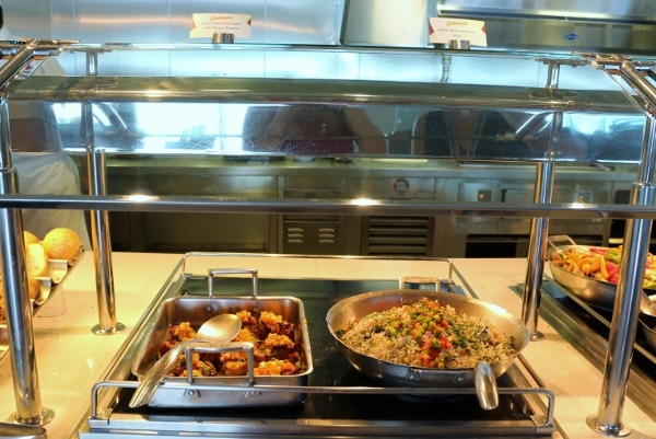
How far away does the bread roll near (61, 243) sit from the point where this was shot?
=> About 206.7 cm.
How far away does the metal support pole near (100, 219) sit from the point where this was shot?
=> About 180.5 cm.
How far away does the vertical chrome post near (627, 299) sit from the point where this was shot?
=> About 150.3 cm.
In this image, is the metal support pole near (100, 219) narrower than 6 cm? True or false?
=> True.
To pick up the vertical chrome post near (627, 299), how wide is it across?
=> About 3.4 cm.
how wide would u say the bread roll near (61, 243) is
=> About 8.2 cm.
